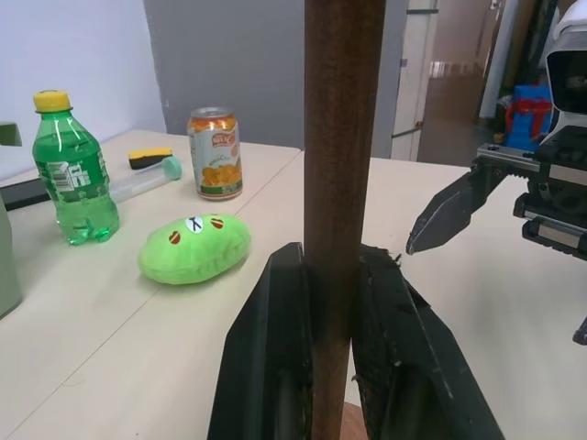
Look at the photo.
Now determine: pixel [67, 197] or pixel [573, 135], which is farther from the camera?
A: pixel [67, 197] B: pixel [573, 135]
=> A
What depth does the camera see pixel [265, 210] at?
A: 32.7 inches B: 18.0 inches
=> B
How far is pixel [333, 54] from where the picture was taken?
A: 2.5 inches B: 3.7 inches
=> A
